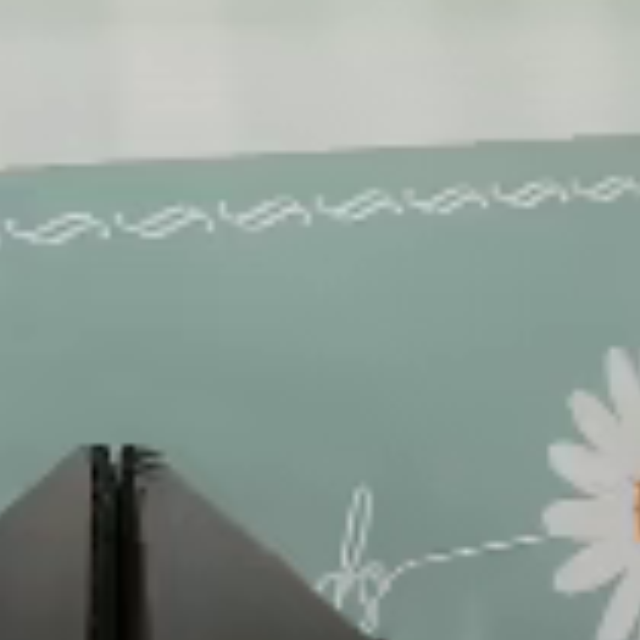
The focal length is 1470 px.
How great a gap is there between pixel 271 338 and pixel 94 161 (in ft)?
0.253

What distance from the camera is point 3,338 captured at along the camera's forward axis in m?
0.402

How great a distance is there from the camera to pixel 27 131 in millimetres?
410

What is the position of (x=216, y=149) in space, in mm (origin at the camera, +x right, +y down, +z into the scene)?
(-31, -52, 443)

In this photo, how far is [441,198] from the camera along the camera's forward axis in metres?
0.486

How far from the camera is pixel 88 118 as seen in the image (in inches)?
16.56

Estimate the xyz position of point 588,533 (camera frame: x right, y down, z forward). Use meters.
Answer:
(0.089, 0.071, 0.506)

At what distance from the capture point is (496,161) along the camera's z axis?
1.637 feet

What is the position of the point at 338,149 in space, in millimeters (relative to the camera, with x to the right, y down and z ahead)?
(6, -54, 466)

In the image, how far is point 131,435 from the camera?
42.1cm

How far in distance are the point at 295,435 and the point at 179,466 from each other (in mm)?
41

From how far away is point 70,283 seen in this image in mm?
414

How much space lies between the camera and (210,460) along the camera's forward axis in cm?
43.4

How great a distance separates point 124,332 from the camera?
0.423m

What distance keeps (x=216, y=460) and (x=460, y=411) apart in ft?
0.295

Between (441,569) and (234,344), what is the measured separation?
0.101 metres

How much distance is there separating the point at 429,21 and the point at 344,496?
15.9 centimetres
